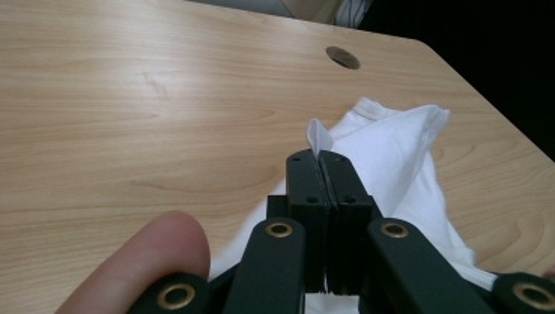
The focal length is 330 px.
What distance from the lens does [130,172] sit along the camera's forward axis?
199 mm

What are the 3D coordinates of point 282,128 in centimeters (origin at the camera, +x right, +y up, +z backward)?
(0.4, 2.4, -27.8)

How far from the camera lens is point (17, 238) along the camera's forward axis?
155 mm

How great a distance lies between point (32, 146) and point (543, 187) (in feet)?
1.637

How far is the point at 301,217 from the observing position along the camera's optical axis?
7.7cm

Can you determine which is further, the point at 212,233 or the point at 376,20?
the point at 376,20

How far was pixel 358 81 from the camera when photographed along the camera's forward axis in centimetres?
38.9

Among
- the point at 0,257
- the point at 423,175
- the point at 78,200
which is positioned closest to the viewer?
the point at 0,257

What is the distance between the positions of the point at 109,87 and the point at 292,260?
229 millimetres

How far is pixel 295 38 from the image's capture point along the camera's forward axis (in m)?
0.407

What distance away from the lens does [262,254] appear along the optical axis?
6.3 centimetres

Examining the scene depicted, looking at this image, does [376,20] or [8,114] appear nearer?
[8,114]

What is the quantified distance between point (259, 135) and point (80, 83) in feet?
0.434

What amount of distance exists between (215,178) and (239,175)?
0.018m

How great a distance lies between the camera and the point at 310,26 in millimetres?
450

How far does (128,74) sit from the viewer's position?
256mm

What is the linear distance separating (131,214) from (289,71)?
8.89 inches

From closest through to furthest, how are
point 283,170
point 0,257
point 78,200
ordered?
1. point 0,257
2. point 78,200
3. point 283,170

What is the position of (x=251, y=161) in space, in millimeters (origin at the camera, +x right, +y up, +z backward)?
(-19, -3, -240)

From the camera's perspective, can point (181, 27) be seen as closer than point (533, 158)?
Yes

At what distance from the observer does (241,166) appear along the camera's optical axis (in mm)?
234

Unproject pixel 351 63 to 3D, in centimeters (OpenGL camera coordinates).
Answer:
(9.4, 11.9, -41.5)

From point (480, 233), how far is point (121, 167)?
0.289 m
